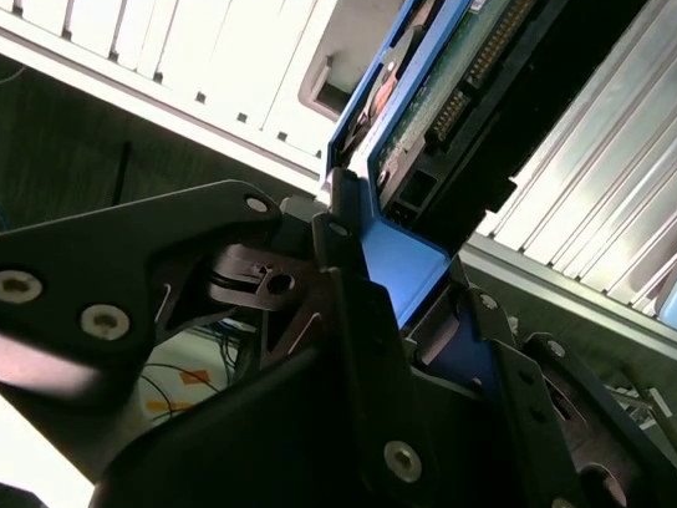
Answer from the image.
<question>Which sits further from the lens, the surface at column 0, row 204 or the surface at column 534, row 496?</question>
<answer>The surface at column 0, row 204</answer>
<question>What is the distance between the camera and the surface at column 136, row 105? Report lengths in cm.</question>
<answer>45.2 cm</answer>
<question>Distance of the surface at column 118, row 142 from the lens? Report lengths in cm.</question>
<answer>131.8 cm</answer>
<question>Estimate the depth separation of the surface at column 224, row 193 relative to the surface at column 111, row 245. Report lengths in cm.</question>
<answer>2.8 cm</answer>
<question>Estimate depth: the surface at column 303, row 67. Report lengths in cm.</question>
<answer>43.5 cm</answer>
